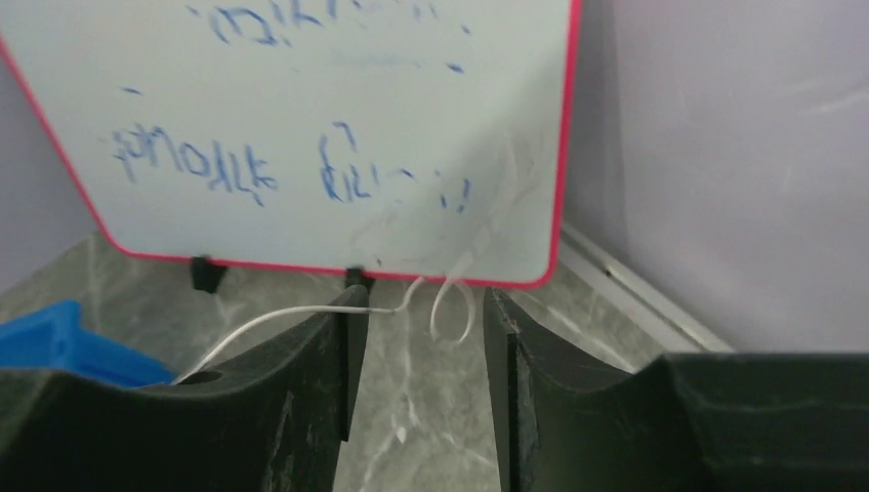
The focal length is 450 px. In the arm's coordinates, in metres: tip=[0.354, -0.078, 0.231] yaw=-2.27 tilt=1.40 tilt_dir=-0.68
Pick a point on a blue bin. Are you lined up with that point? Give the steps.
Blue bin: pixel (46, 340)
Spot straight below the gripper: (475, 414)
Error right in the picture ≈ -0.295 m
Error up in the picture ≈ 0.040 m
Picture right, in the arm's axes = (cos(yaw), sin(yaw)) = (cos(-2.27), sin(-2.27)) = (-0.644, -0.765)
Picture up, in the arm's axes = (-sin(yaw), cos(yaw)) = (0.765, -0.644)
Move = error right × picture right + error up × picture up = -0.295 × (-0.644, -0.765) + 0.040 × (0.765, -0.644) = (0.221, 0.200) m
New position = tip + move = (0.354, -0.078) + (0.221, 0.200) = (0.575, 0.122) m
Distance to move = √(0.221² + 0.200²) = 0.298 m
Lined up (within 0.02 m)? 0.298 ≥ 0.02, so no
